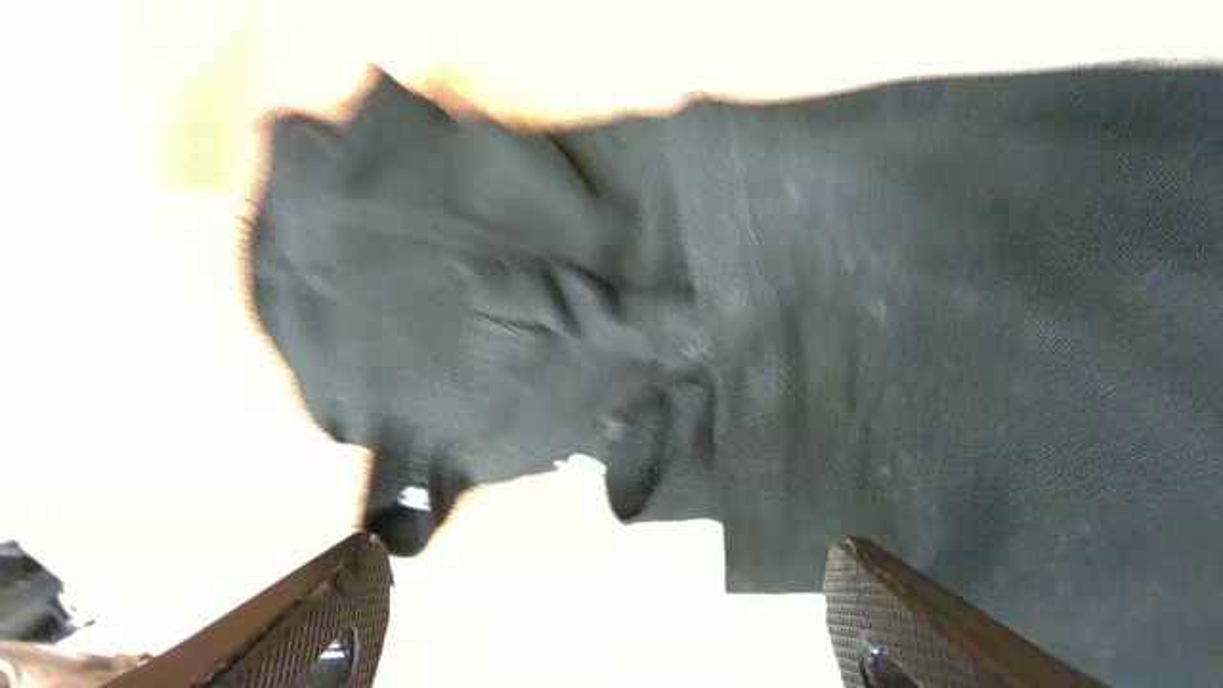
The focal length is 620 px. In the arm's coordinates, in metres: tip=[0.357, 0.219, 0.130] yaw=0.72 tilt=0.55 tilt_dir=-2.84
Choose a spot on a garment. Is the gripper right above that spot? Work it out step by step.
Garment: pixel (847, 306)
Where the gripper would land: (795, 381)
Error right in the picture ≈ 0.012 m
Error up in the picture ≈ 0.024 m
Picture right, in the arm's axes = (cos(yaw), sin(yaw)) = (cos(0.72), sin(0.72)) = (0.752, 0.659)
Picture up, in the arm's axes = (-sin(yaw), cos(yaw)) = (-0.659, 0.752)
Move = error right × picture right + error up × picture up = 0.012 × (0.752, 0.659) + 0.024 × (-0.659, 0.752) = (-0.007, 0.026) m
Target = tip + move = (0.357, 0.219) + (-0.007, 0.026) = (0.350, 0.245) m
Distance to move = √((-0.007)² + 0.026²) = 0.027 m
Lined up (within 0.02 m)? 0.027 ≥ 0.02, so no
